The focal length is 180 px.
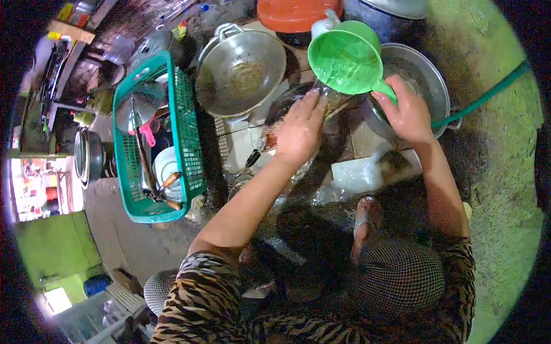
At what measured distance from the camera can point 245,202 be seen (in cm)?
31.2

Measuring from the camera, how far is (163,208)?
1.870 ft

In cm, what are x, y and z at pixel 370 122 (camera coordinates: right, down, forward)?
(36.4, -18.3, 62.3)

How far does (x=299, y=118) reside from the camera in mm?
335

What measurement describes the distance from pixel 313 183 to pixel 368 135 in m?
0.30

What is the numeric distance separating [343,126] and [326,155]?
0.13m

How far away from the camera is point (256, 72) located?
0.67m

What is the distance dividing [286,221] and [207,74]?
2.303ft

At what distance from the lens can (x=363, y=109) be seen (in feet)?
2.07

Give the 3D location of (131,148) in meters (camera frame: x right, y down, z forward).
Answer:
(-0.666, -0.089, 0.586)

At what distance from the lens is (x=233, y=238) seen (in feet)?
0.96

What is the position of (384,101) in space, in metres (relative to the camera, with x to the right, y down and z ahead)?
(0.184, -0.116, 0.255)

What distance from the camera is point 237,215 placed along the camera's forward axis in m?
0.30

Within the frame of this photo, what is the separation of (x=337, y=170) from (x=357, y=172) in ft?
0.26

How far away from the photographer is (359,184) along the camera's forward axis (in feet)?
2.10

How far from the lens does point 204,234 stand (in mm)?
293

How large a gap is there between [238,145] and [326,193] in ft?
1.37
